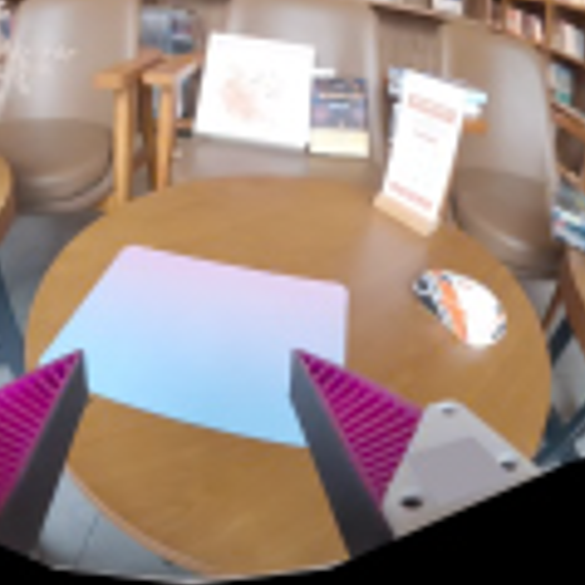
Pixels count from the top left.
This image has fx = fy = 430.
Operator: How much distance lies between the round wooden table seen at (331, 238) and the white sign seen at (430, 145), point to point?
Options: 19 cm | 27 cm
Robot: 19 cm
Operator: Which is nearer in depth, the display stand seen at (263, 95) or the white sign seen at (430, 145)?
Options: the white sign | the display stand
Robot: the white sign
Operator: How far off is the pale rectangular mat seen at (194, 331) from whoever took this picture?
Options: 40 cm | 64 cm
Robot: 40 cm
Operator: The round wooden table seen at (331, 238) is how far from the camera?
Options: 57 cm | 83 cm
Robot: 57 cm
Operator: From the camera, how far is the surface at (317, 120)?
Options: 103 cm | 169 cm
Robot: 103 cm
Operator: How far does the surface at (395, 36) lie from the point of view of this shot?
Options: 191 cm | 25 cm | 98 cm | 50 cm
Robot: 191 cm
